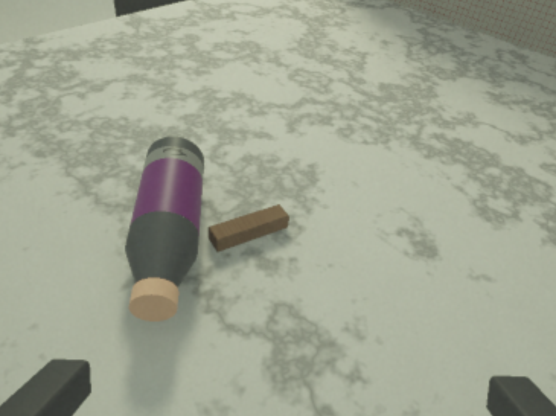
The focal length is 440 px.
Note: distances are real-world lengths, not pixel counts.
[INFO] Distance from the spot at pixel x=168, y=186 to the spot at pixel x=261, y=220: 8.1 cm
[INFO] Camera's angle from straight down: 48 deg
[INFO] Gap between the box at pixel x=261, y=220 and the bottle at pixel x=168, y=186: 0.8 cm
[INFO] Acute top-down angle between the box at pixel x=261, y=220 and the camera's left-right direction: 30 deg
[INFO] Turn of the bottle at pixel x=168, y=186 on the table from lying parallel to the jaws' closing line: 82 deg
